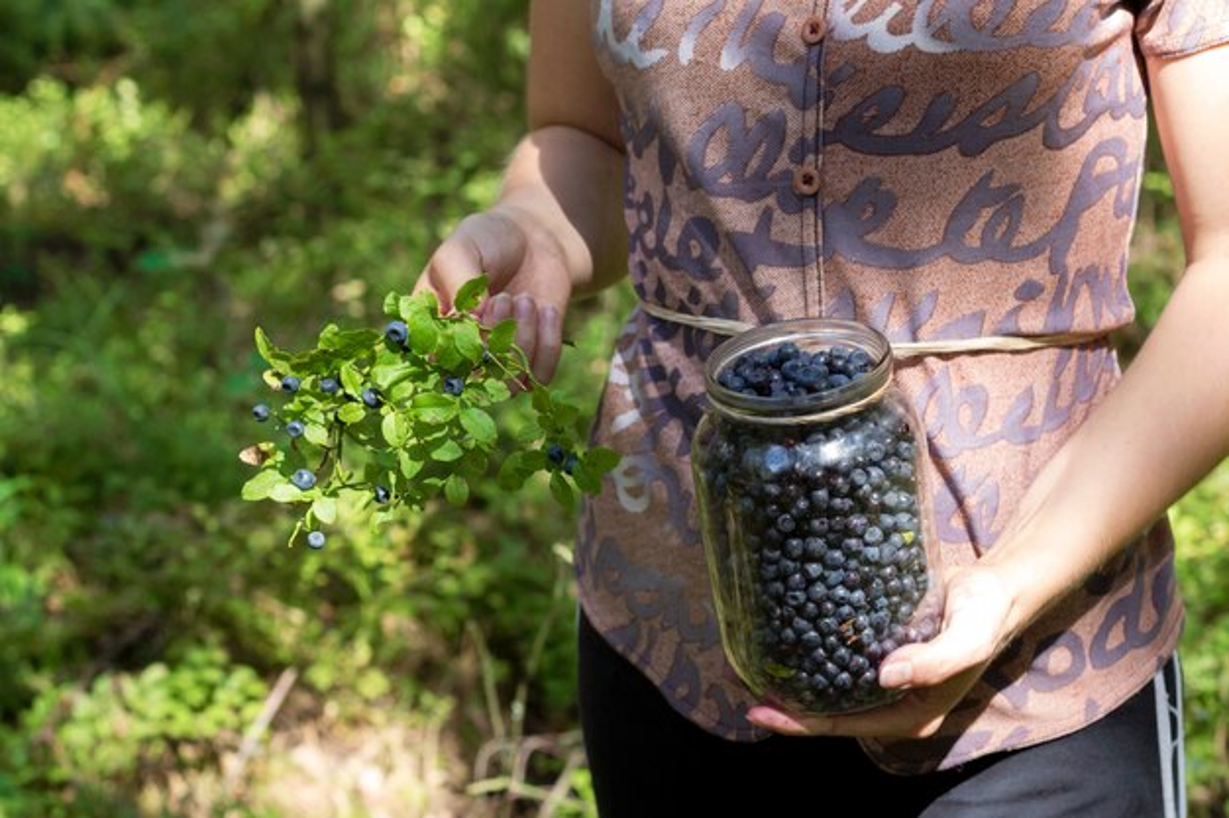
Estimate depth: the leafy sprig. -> 112.3 centimetres
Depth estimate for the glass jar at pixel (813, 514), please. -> 107.6 centimetres
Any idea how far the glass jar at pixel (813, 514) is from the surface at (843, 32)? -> 24.9 centimetres
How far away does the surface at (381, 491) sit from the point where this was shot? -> 115.0 centimetres
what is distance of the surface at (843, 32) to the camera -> 115.6 centimetres
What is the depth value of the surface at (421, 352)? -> 113.4 centimetres
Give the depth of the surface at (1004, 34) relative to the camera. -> 112.3 centimetres
